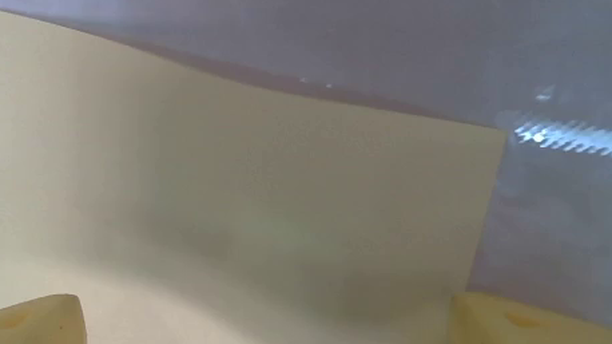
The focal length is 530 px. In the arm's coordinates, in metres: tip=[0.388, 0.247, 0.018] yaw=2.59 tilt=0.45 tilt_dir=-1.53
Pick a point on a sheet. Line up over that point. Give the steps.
Sheet: at (170, 222)
Where the gripper would land: (277, 299)
Error right in the picture ~ -0.022 m
Error up in the picture ~ 0.013 m
Picture right, in the arm's axes = (cos(yaw), sin(yaw)) = (cos(2.59), sin(2.59)) = (-0.852, 0.524)
Picture up, in the arm's axes = (-sin(yaw), cos(yaw)) = (-0.524, -0.852)
Move = error right * picture right + error up * picture up = -0.022 * (-0.852, 0.524) + 0.013 * (-0.524, -0.852) = (0.012, -0.023) m
New position = tip + move = (0.388, 0.247) + (0.012, -0.023) = (0.400, 0.224) m
Length of the move = sqrt(0.012**2 + (-0.023)**2) = 0.026 m
Already lined up (within 0.02 m)? 0.026 >= 0.02, so no
